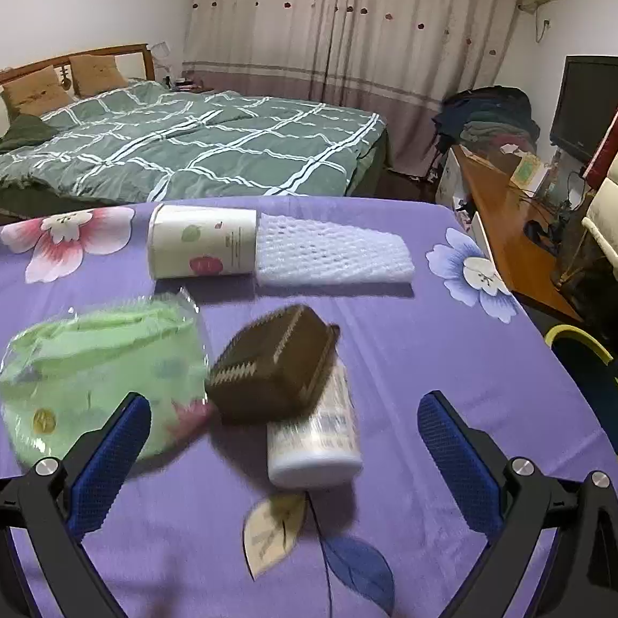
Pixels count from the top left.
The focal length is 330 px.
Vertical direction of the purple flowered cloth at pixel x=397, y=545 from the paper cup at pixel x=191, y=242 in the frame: down
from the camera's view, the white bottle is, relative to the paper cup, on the right.
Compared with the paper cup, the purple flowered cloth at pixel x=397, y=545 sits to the right in the photo.
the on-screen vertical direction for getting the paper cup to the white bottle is down
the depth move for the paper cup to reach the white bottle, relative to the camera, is closer
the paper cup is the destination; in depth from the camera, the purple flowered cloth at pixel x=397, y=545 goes farther
